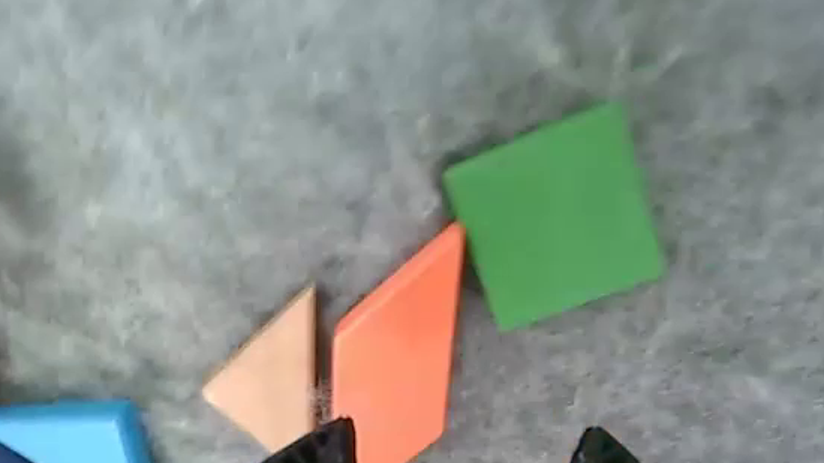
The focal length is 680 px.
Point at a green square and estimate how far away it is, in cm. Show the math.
Location: (558, 215)
Opposite edges: (469, 248), (643, 186)
Span in the image = √((643 - 469)² + (248 - 186)²) = 185 px
Physical span ≈ 3.5 cm
Depth = focal length · physical span / span in the image = 680 · 3.5 / 185 = 12.9 cm
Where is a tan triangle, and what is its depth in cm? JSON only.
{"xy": [276, 385], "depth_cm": 15.3}
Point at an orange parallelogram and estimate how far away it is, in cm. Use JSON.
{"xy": [397, 358], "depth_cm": 14.8}
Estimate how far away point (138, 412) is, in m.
0.164
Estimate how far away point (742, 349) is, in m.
0.152
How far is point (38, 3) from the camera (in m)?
0.132
